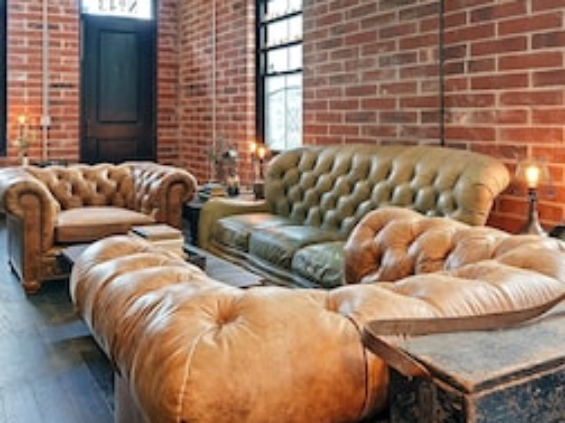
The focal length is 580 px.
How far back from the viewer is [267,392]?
944 mm

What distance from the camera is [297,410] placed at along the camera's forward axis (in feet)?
3.20

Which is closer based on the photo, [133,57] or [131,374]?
[131,374]

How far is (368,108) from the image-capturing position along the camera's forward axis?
395cm

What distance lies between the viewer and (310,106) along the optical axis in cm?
452

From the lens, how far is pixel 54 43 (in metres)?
6.10

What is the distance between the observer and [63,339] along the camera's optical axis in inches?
115

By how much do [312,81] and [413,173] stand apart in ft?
5.21

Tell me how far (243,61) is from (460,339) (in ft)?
15.7

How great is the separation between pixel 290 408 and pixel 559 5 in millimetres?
2493

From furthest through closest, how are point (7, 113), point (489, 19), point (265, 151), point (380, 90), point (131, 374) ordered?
point (7, 113) > point (265, 151) > point (380, 90) > point (489, 19) > point (131, 374)

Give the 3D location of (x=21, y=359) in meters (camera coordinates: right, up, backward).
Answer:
(-1.19, -0.65, -2.67)

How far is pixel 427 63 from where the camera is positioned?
3.45 meters

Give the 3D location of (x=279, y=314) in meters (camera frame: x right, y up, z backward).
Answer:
(-0.01, -0.16, -1.01)

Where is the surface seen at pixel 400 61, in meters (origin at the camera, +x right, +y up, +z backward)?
(0.74, 0.97, -3.64)

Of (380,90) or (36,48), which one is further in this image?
(36,48)

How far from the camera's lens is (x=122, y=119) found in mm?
6671

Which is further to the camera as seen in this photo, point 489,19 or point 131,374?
point 489,19

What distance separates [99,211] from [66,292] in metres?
0.65

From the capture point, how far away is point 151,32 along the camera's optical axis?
262 inches

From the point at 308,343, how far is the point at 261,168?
4270 mm

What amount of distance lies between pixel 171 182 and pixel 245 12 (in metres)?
2.03

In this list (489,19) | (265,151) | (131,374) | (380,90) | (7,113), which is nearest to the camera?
(131,374)
